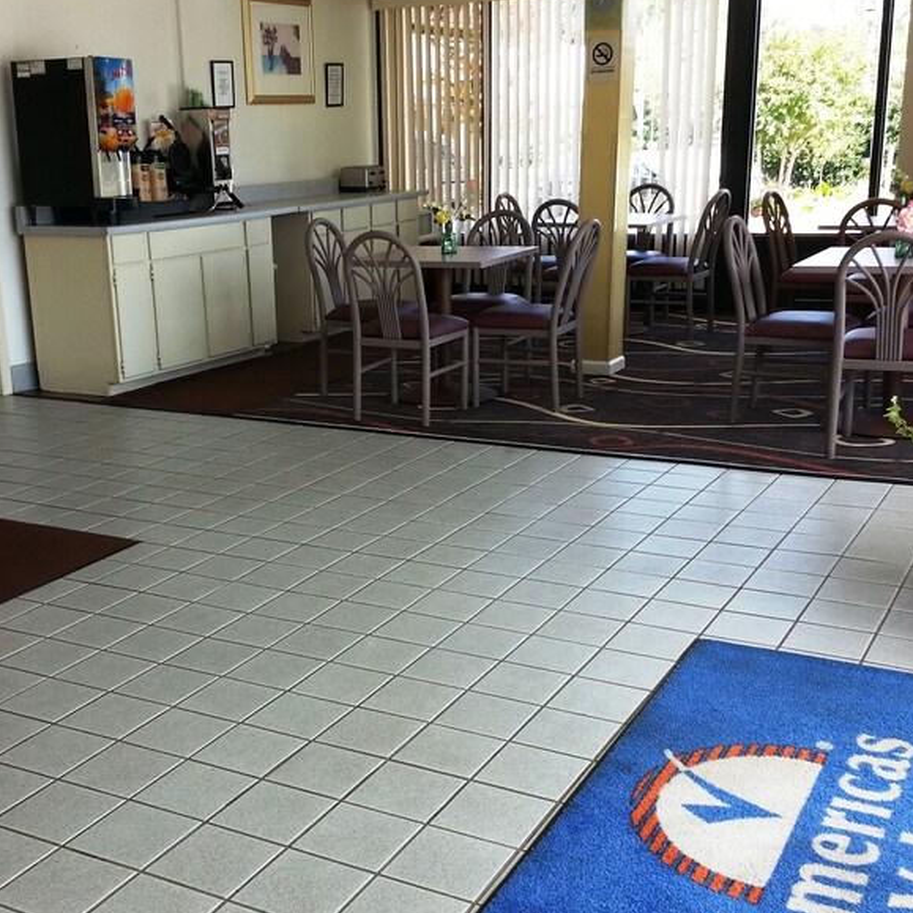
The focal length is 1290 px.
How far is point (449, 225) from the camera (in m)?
6.918
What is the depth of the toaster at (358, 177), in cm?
954.7
